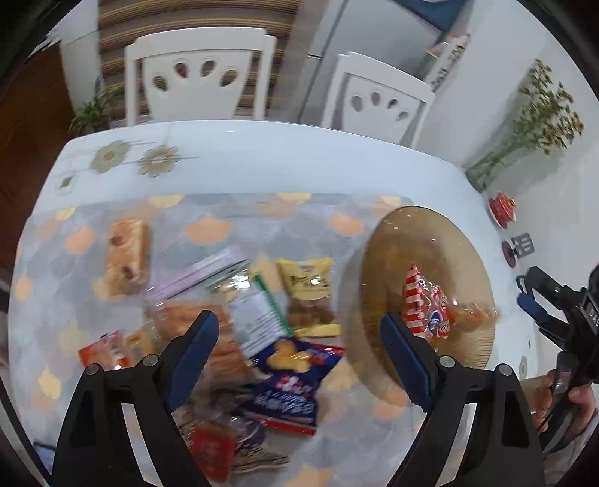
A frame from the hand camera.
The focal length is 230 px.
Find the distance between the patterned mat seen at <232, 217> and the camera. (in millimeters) 285 mm
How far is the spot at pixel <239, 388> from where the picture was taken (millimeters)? 173 mm
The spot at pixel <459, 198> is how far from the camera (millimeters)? 505 mm
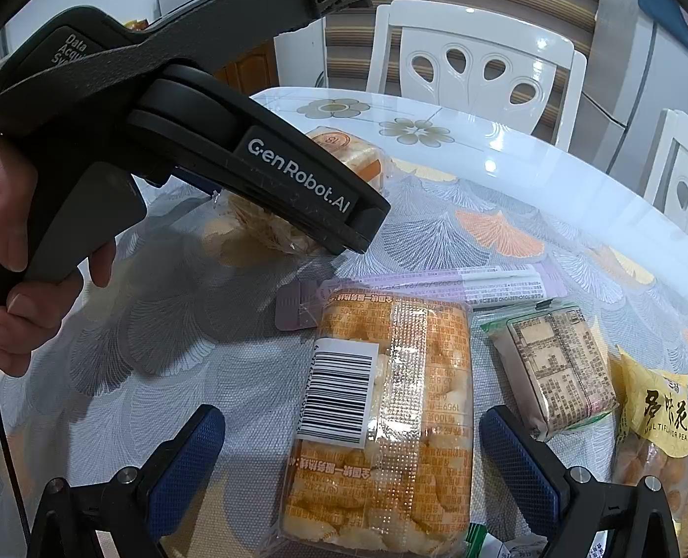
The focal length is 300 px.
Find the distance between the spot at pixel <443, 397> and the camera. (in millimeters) 86 mm
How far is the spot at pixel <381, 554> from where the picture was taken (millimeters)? 56 mm
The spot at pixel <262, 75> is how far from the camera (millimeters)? 1202 mm
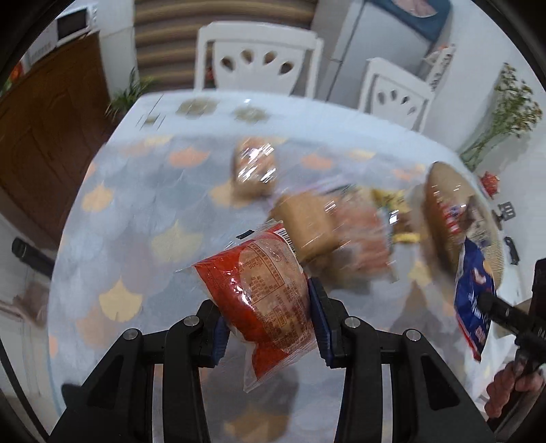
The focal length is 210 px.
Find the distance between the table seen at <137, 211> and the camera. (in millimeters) 219 mm
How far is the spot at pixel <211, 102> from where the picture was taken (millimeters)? 376 mm
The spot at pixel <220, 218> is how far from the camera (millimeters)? 234 mm
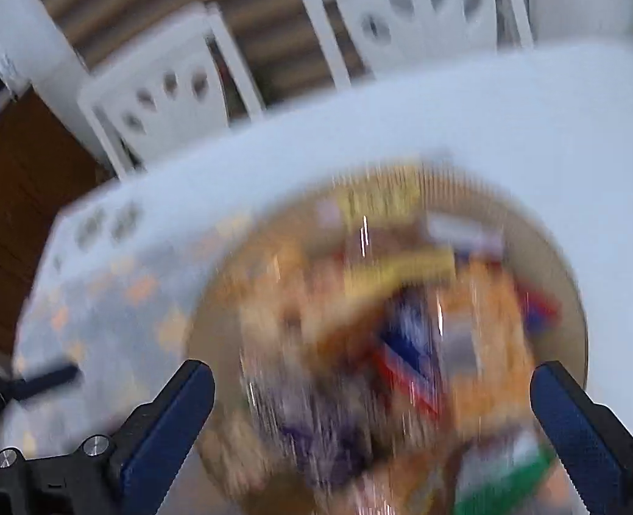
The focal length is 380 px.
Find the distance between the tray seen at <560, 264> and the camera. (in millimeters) 188 mm
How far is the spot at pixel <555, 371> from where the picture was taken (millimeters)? 87 mm
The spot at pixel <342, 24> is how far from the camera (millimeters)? 530 mm
